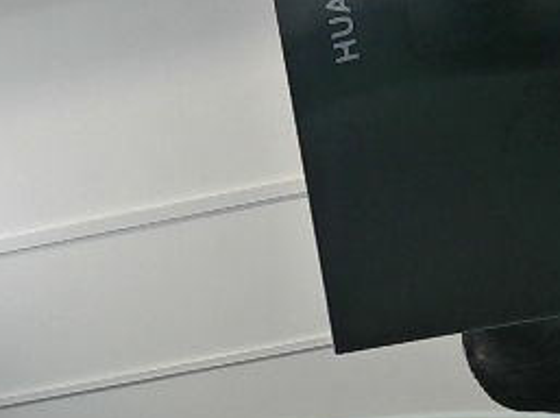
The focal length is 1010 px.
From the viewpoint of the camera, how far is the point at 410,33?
0.755 m

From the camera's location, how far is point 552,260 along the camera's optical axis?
0.732 metres

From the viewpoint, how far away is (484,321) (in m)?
0.736

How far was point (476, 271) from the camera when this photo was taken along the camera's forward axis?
738 millimetres

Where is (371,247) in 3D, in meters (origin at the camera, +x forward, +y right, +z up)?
(0.755, 0.069, -0.029)

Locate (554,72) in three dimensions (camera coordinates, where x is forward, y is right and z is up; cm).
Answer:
(73.3, 20.0, 9.9)

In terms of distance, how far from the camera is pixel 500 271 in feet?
2.419

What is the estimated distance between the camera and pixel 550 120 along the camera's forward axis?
2.406ft

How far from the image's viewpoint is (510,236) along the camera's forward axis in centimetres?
73.6

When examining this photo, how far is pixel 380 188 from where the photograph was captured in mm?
754

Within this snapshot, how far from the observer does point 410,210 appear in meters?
0.749

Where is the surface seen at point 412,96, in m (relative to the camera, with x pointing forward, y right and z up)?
(0.751, 0.099, 0.083)
